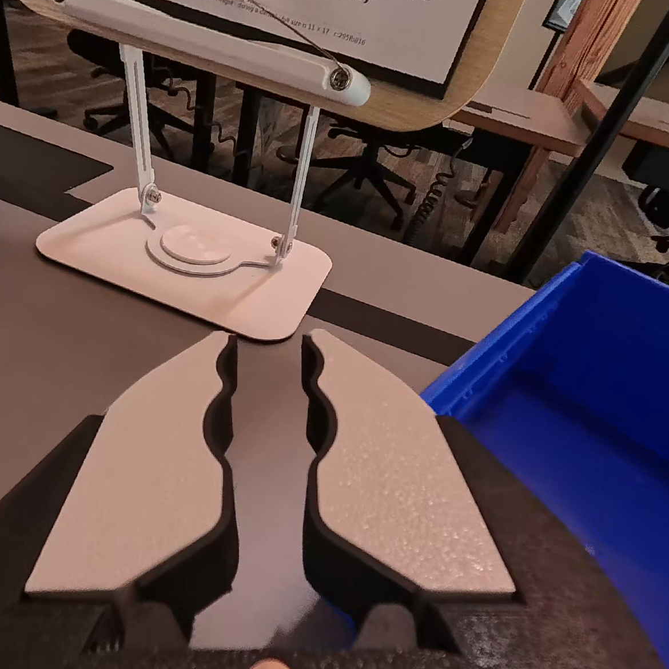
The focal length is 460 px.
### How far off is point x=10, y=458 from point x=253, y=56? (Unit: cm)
25.9 centimeters

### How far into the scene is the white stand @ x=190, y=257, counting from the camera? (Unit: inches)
14.8 inches

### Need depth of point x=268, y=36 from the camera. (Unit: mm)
288 millimeters

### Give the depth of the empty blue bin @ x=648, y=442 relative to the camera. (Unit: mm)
369 millimeters

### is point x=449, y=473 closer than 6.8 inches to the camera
yes

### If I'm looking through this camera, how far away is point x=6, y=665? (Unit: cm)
4.7 centimeters

